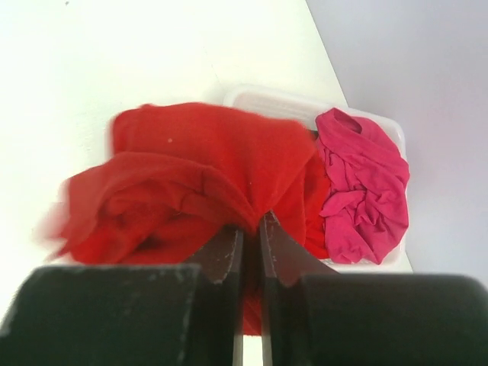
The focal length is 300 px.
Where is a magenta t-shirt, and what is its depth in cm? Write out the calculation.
Location: (361, 183)
Edges: (360, 117), (368, 260)
Size in pixels = √((368 - 360)² + (260 - 117)²) = 143 px
Real size ≈ 23.4 cm
Depth = focal length × real size / size in pixels = 300 × 23.4 / 143 = 49.1 cm
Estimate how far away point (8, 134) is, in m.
0.375
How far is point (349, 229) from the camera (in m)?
0.482
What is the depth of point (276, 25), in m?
0.570
